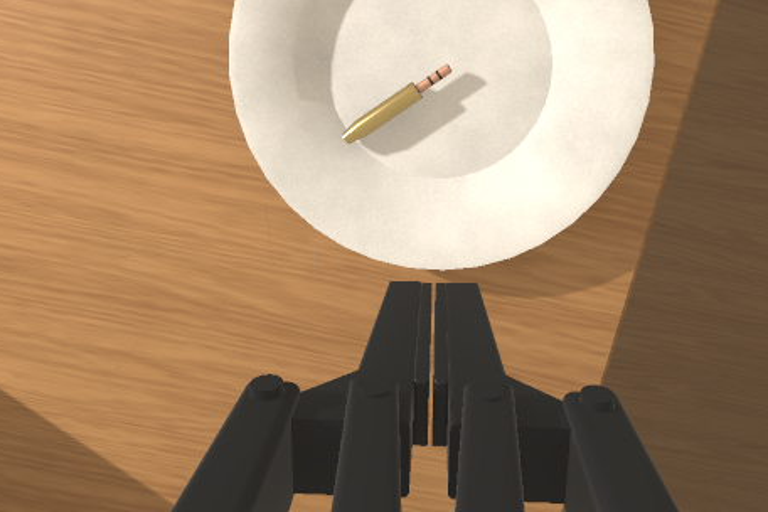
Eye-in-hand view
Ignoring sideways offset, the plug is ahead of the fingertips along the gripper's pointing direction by 9.4 cm.
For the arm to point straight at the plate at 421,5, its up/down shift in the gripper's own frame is 7.1 cm up.
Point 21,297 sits 20.9 cm from the gripper's fingertips.
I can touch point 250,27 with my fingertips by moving 6.4 cm left, 6.3 cm up and 9.2 cm forward.
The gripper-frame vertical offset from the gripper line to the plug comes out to 3.6 cm up.
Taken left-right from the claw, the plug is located 1.5 cm left.
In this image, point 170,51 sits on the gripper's left.
